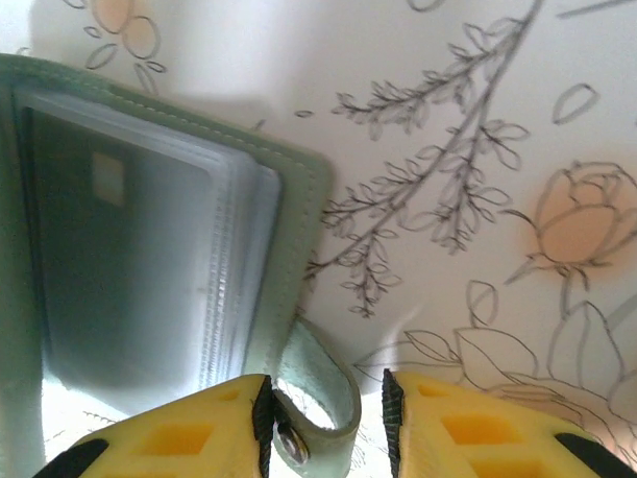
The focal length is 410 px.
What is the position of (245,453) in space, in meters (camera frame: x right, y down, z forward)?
(-0.012, 0.036, 0.068)

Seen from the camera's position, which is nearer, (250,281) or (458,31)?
(458,31)

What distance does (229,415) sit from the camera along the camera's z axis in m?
0.071

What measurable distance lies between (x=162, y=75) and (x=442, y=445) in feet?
0.304

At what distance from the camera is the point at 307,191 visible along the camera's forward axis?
8.9 centimetres

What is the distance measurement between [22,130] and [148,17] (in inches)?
1.77

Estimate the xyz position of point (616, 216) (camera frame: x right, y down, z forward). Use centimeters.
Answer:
(5.1, -0.4, 6.9)

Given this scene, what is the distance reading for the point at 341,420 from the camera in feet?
0.338

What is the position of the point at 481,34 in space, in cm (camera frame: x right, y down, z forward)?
(2.7, -3.4, 6.7)

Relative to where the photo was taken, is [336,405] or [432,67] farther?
[336,405]

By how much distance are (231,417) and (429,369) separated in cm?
4.7

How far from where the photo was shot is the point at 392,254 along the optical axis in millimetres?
87

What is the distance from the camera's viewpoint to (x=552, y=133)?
2.68 inches

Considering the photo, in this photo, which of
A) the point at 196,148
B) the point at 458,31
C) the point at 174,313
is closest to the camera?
the point at 458,31

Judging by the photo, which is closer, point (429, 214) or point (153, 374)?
point (429, 214)

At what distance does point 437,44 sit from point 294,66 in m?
0.028

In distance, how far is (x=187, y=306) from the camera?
0.109m

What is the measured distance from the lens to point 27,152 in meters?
0.105

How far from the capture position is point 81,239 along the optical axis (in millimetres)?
112

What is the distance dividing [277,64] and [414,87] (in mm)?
28

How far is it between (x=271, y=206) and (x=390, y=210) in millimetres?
27

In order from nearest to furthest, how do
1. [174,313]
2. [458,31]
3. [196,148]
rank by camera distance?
[458,31] < [196,148] < [174,313]

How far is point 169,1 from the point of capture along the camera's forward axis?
3.35 inches
